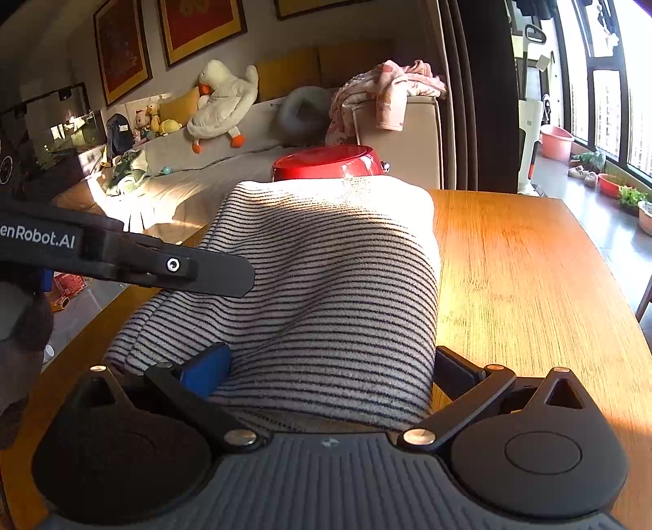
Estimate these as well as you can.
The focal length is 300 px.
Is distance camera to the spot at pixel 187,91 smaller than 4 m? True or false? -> true
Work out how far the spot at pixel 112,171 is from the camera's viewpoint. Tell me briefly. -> 1.82 m.
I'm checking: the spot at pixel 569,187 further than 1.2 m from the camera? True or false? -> true
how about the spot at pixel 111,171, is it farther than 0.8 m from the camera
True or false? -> true
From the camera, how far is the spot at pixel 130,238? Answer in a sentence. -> It's roughly 0.09 m from the lens.
